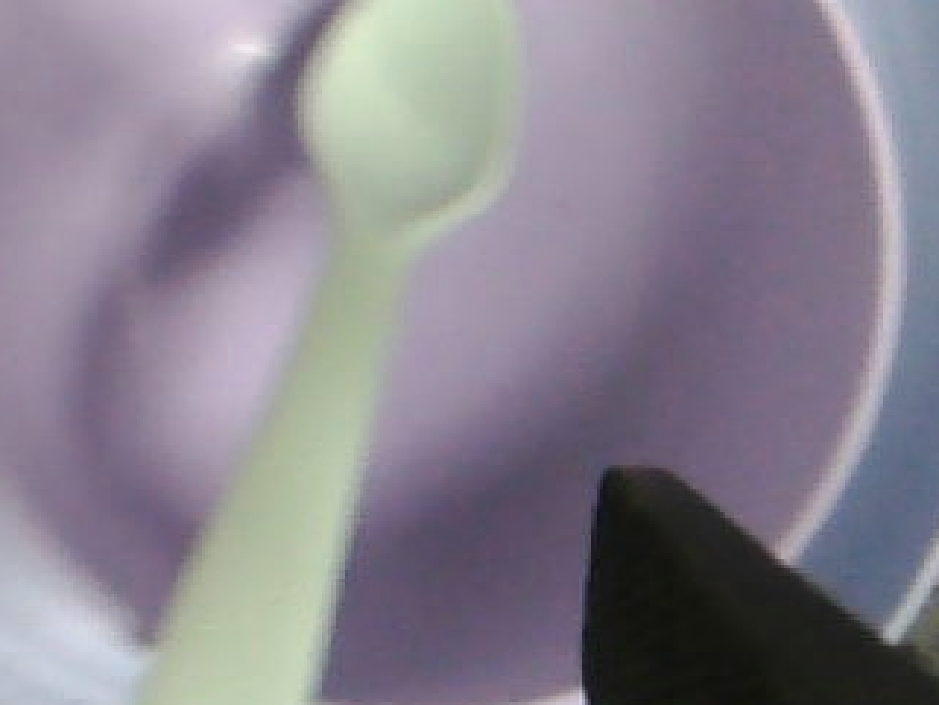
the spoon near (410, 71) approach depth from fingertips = 119 millimeters
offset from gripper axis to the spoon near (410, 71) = right: 25 millimeters and up: 9 millimeters
